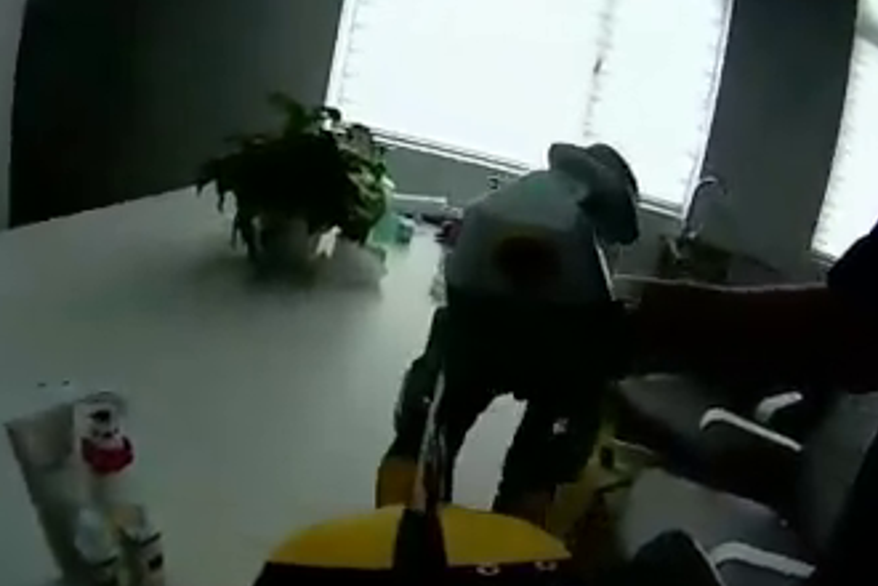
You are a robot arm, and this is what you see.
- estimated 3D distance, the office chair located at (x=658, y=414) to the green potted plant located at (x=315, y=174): 1235 mm
